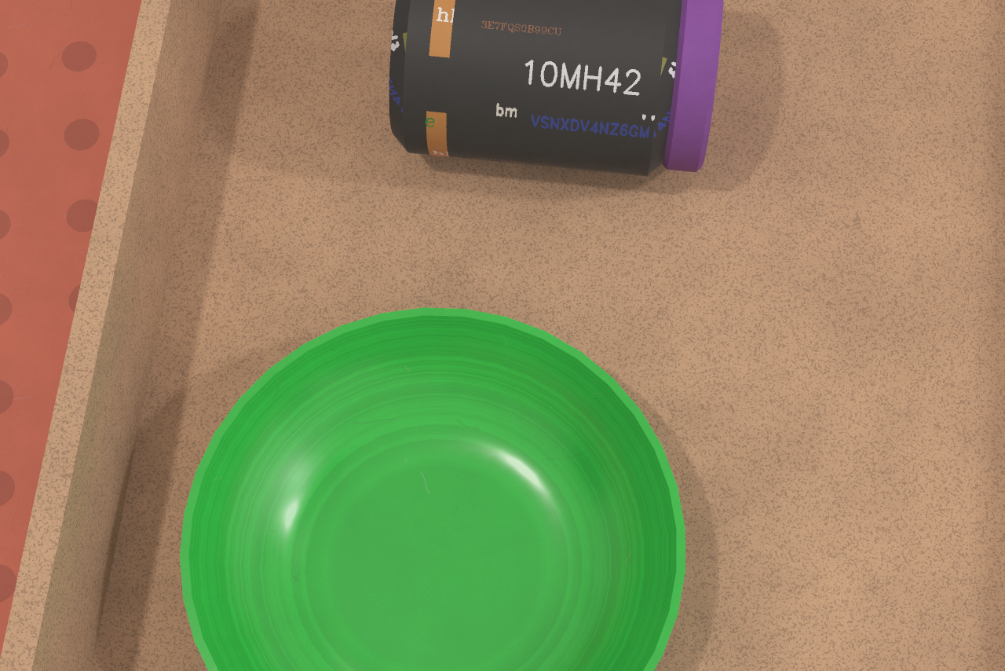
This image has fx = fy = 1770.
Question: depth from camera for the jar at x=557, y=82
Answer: roughly 62.7 centimeters

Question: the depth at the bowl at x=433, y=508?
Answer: roughly 64.0 centimeters

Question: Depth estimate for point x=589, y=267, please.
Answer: roughly 67.8 centimeters

